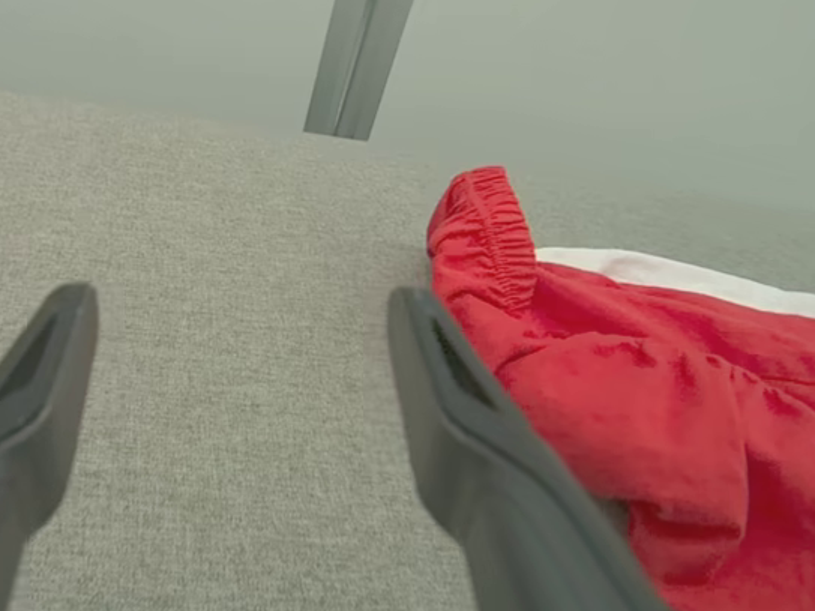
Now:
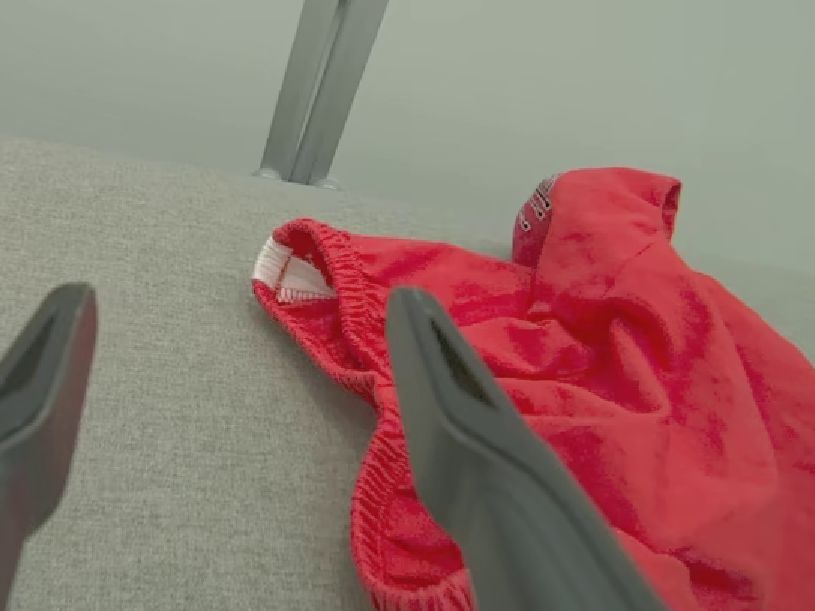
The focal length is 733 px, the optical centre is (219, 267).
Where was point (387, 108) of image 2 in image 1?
[426, 72]
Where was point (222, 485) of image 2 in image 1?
[314, 380]
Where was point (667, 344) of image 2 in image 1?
moved
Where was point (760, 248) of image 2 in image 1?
[801, 199]
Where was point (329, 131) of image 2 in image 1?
[369, 97]
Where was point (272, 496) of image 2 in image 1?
[359, 389]
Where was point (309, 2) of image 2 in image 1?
out of view
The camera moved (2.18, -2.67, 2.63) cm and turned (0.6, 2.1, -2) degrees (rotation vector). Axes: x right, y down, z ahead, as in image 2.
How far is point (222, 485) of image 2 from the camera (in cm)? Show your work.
In image 1: (314, 380)
Lens distortion: small
Corrected for the turn = (314, 380) rotated by (-0.6, -2.1, 2) degrees = (283, 390)
Disparity in y = 390 − 485 = -95 px
Pixels from centre = 390 − 267 = 123 px
Depth = (focal length × move down − pixels from centre × move ahead) / disparity = (733 × (-2.67) − 123 × 2.63) / (-95) = (-1957.11 − 323.49) / (-95) = -2280.6 / (-95) = 24.0 cm
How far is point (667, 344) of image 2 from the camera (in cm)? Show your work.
In image 1: it moved, so can't triangulate
Depth by eye ≈ 26.8 cm
